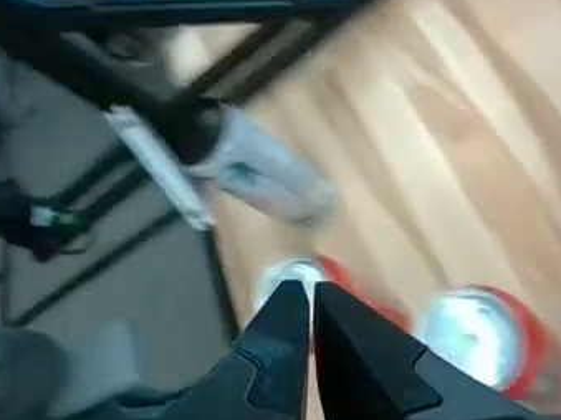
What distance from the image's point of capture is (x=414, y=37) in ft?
1.64

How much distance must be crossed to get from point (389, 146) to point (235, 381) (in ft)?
1.41

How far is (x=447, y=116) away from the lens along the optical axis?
0.45 meters

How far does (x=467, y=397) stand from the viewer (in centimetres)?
6.2

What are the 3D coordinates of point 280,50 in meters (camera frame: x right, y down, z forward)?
(0.000, -0.172, 0.579)

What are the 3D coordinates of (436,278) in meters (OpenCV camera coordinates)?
(0.118, 0.052, 0.410)

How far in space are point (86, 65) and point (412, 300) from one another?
36.3 cm

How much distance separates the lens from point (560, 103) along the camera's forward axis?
0.40 meters

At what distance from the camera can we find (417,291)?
1.360 feet

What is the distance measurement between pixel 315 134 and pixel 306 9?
12.3cm

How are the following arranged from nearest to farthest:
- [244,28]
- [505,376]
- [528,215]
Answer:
1. [505,376]
2. [528,215]
3. [244,28]

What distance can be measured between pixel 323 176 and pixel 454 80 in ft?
0.45

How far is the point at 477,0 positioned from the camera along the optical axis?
0.47 meters

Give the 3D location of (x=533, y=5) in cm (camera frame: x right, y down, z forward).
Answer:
(20.6, -16.7, 44.1)

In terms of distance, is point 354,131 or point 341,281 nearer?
point 341,281

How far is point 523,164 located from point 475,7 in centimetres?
16.0

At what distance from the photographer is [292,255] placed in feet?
1.62

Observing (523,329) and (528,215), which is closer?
(523,329)

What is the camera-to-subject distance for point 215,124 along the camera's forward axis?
0.38 m

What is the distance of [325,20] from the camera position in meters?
0.55

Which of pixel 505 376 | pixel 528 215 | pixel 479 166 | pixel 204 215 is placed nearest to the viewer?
pixel 505 376

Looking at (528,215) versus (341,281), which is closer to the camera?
(341,281)

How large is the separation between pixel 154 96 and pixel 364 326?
52.2 centimetres
